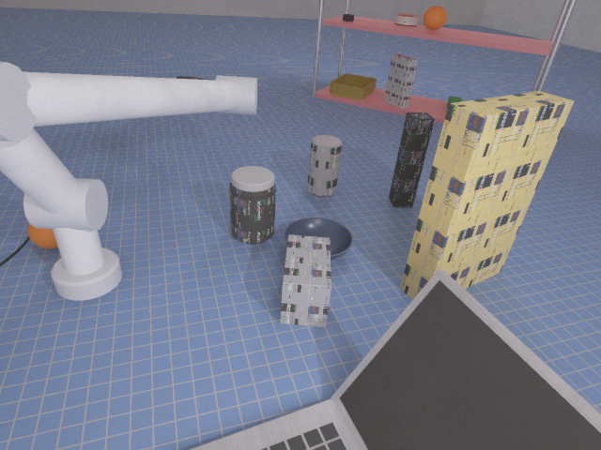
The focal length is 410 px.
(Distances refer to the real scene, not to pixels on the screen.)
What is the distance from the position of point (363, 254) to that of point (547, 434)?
0.44 meters

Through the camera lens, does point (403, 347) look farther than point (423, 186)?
No

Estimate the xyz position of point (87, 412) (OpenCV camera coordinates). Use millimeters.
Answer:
(-234, 207, 447)

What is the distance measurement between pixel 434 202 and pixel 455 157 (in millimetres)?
71

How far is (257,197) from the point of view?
676mm

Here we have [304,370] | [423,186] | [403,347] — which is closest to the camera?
[403,347]

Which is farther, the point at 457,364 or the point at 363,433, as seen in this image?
the point at 363,433

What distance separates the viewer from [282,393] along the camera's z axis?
1.588 feet

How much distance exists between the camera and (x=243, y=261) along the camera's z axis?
27.19 inches

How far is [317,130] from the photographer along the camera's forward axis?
125.8 cm

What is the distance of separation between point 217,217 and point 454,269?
1.469 feet

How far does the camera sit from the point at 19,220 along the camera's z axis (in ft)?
2.45

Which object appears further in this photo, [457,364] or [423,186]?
[423,186]

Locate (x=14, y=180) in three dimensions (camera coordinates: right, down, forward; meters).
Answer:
(-0.313, -0.049, 0.445)

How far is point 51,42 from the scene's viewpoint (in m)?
2.10

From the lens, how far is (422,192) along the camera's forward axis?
951mm

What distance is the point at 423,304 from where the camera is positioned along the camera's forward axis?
0.42m

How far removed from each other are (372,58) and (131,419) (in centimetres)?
230.4

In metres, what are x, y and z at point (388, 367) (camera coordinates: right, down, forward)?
(0.092, 0.151, 0.427)

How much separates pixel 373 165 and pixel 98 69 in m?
1.31

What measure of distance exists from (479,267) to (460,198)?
0.19 meters

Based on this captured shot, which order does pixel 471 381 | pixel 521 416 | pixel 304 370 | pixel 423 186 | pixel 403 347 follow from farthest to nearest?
1. pixel 423 186
2. pixel 304 370
3. pixel 403 347
4. pixel 471 381
5. pixel 521 416

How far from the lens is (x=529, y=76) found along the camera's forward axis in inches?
86.92
